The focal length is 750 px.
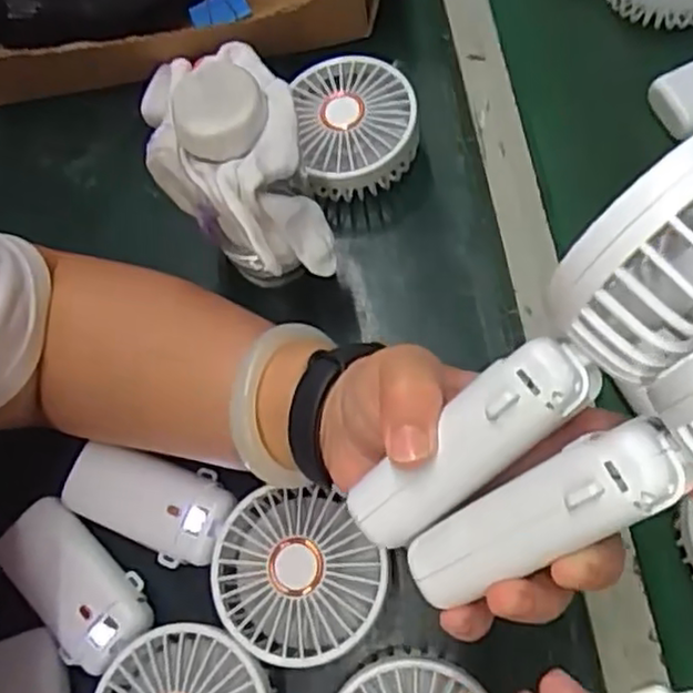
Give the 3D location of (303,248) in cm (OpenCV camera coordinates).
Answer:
(-2.2, -4.9, 37.6)

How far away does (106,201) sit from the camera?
49.4 centimetres

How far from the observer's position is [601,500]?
219 millimetres

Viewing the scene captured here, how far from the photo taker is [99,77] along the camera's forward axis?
49.2 centimetres

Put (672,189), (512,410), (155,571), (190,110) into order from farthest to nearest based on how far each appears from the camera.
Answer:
(155,571)
(190,110)
(512,410)
(672,189)

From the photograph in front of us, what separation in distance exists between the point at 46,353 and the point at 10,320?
34mm

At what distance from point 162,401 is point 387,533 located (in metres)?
0.146

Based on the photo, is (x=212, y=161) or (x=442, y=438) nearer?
(x=442, y=438)

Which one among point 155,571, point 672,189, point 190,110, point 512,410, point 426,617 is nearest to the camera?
point 672,189

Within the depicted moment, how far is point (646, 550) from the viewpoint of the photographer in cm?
41.0

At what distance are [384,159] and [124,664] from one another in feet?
0.993

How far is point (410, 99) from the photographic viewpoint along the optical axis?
17.45 inches

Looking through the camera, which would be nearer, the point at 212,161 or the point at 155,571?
the point at 212,161

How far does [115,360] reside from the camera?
1.197 feet

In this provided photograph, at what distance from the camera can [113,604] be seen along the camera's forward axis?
38.5cm

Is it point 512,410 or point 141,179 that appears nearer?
point 512,410

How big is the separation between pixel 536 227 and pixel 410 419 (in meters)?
0.257

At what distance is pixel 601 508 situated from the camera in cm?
22.1

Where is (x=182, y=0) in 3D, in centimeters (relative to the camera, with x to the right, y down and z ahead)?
(-11.2, -23.5, 49.7)

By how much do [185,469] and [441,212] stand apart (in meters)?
0.222

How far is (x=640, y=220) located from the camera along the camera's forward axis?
195mm

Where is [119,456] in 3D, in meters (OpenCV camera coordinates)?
(-0.125, 0.060, 0.413)

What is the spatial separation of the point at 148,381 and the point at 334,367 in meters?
0.099
